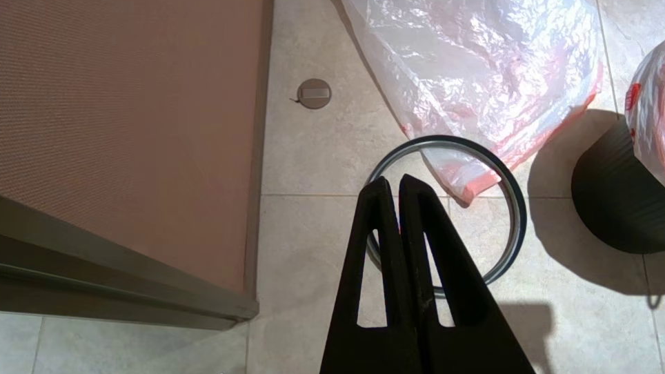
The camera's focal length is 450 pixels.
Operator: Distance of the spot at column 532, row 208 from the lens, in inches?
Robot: 28.4
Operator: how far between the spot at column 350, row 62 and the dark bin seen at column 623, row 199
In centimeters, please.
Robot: 48.2
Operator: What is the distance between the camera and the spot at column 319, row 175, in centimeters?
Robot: 74.5
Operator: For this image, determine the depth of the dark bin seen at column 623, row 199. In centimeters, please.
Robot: 58.8
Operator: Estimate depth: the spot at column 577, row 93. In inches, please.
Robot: 30.2
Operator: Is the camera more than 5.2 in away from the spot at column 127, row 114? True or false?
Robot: true
